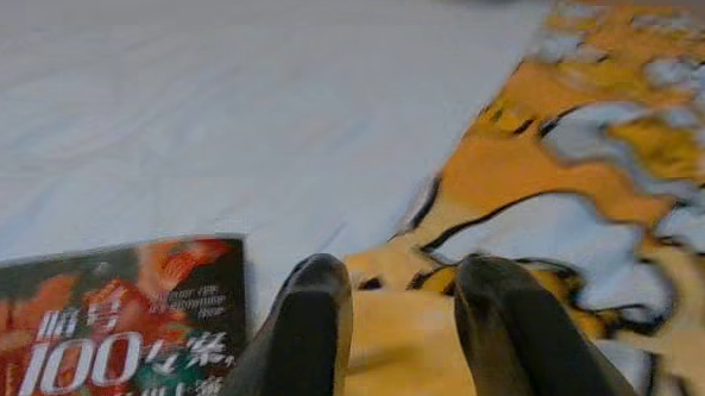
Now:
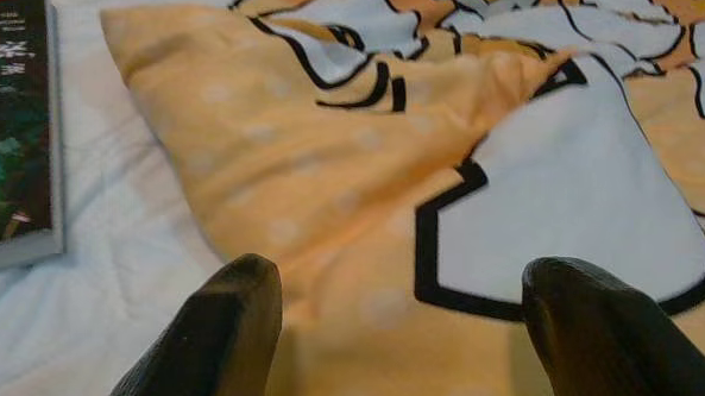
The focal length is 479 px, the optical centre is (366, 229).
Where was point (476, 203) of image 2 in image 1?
out of view
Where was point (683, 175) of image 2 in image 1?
out of view
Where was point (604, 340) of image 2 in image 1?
on the gripper
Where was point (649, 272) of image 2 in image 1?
out of view
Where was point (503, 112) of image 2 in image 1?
out of view
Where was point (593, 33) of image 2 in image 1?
out of view
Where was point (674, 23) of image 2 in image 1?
out of view
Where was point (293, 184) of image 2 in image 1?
out of view
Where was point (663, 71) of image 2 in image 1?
out of view
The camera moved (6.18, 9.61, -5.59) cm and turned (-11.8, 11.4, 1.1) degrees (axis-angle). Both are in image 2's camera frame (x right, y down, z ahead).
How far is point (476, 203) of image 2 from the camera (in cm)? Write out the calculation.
Same point in image 1: out of view, so can't triangulate
Estimated depth ~ 13.5 cm
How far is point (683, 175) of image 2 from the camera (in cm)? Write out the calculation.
Same point in image 1: out of view, so can't triangulate
Estimated depth ~ 27.6 cm
